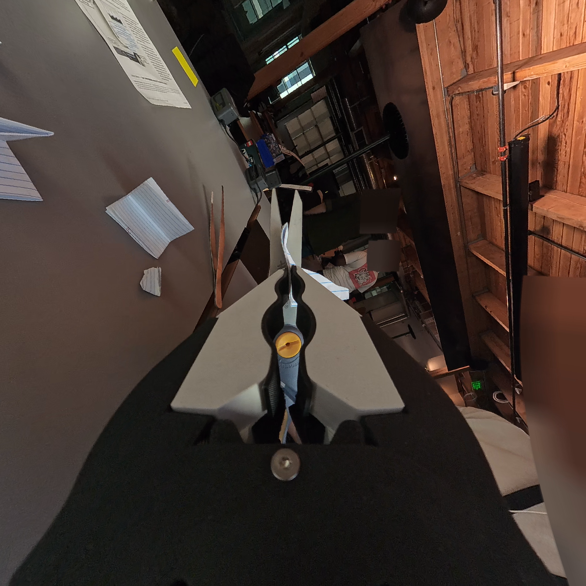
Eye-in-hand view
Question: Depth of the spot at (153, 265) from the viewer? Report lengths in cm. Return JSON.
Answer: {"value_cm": 27.2}

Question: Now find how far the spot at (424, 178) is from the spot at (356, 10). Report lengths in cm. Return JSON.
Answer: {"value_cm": 228.5}

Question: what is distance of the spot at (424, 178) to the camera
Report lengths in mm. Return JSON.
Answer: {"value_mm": 3955}

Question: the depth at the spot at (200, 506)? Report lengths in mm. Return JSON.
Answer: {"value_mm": 45}

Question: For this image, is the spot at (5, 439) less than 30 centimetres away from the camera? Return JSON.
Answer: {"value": true}

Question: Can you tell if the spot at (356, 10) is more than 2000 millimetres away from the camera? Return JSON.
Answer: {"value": true}

